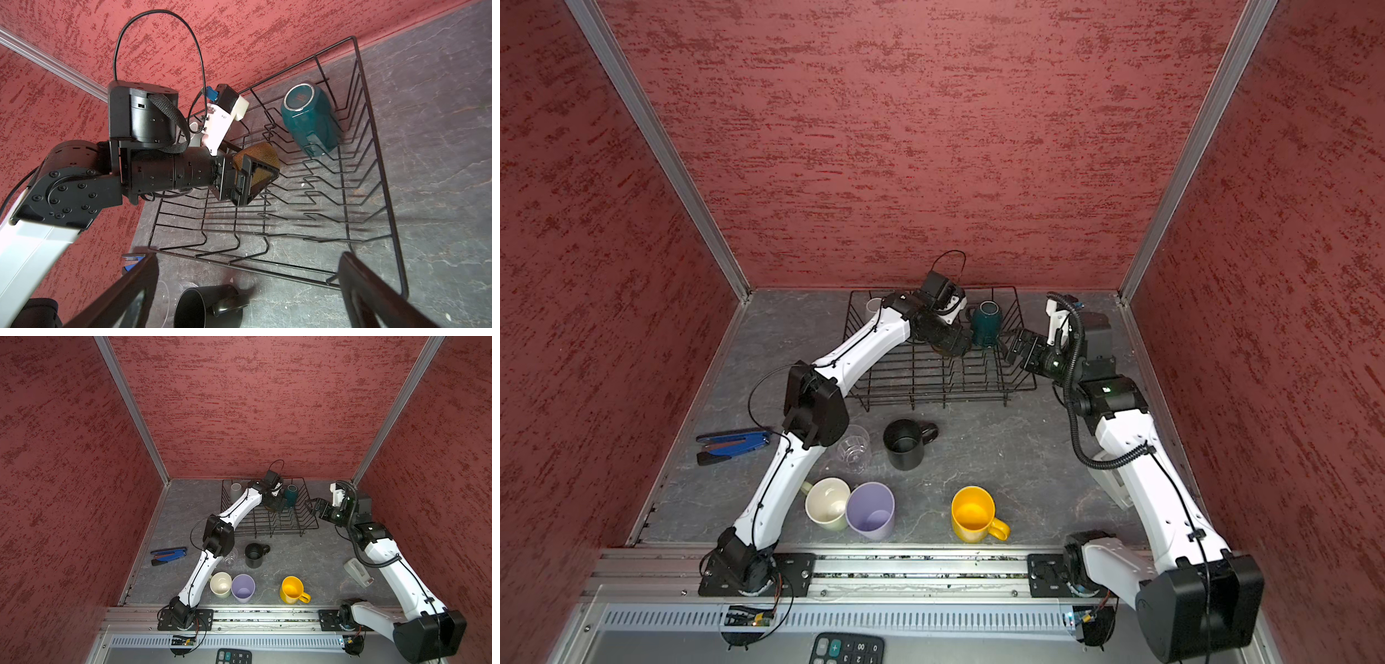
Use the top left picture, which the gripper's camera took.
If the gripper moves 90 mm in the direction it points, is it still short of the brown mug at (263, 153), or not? Yes.
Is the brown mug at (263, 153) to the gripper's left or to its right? Right.
